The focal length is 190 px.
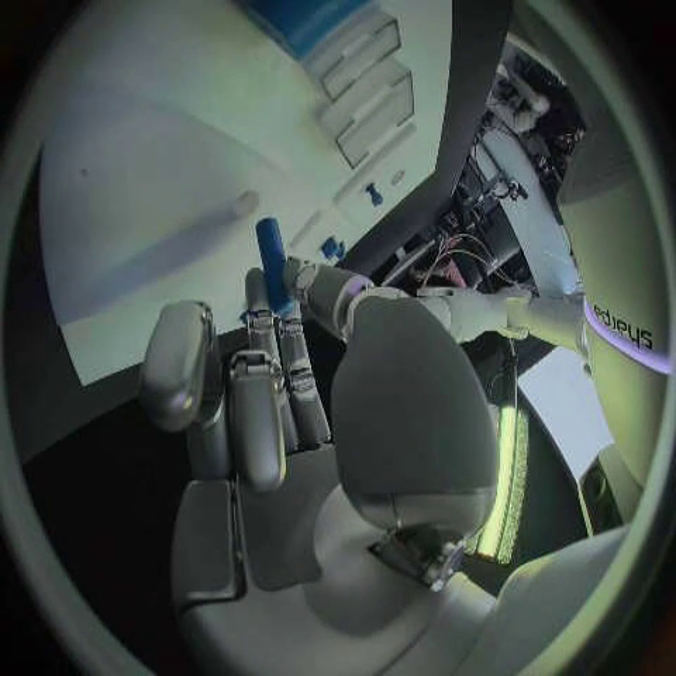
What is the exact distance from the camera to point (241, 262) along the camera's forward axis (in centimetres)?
16.9

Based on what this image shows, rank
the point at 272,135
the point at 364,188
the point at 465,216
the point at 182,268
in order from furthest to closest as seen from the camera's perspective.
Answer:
the point at 465,216 > the point at 364,188 > the point at 182,268 > the point at 272,135

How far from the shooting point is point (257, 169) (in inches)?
4.01

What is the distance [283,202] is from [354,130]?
0.075m

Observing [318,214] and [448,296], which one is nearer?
[318,214]

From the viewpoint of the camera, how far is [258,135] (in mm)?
83

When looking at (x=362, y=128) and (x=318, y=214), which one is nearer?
(x=362, y=128)

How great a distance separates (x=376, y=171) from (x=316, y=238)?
0.328 feet

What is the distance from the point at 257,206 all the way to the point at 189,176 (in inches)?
2.38

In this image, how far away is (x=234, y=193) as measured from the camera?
0.104 m

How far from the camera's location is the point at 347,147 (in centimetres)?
11.1

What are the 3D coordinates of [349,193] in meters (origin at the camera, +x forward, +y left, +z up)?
(0.189, -0.018, 0.127)

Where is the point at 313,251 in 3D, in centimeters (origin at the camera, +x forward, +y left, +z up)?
(25.3, 2.9, 9.4)

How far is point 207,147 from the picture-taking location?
68 mm

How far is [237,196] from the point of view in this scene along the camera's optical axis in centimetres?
10.8

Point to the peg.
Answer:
[271,264]

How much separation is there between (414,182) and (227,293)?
0.316 m

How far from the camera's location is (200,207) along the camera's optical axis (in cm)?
9.2
